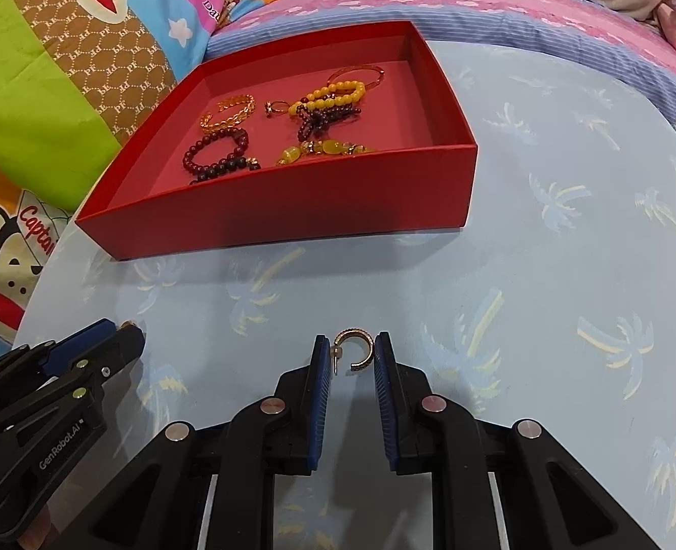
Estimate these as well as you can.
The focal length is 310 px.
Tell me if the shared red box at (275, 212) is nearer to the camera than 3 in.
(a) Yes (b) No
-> (b) No
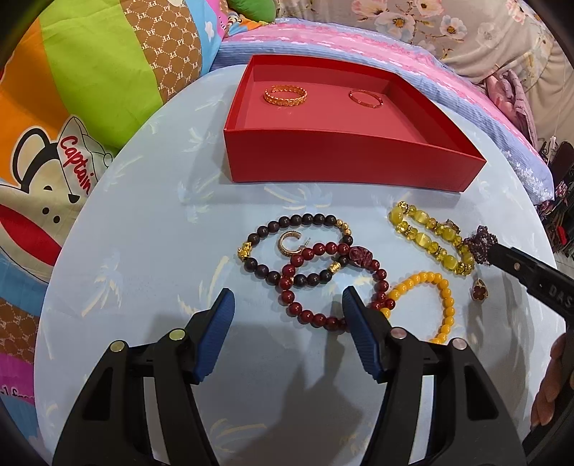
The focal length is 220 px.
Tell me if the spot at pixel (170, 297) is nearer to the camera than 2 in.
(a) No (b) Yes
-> (a) No
